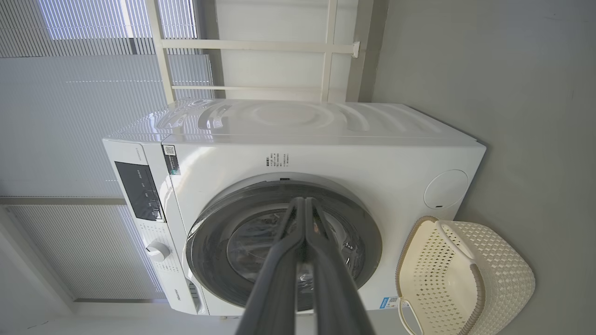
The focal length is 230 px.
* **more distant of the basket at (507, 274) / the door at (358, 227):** The door
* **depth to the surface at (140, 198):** 46.6 cm
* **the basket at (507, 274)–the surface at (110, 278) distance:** 250.0 cm
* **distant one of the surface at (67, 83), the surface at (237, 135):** The surface at (67, 83)
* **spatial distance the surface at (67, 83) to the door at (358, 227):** 160.3 cm
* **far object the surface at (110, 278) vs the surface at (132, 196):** The surface at (110, 278)
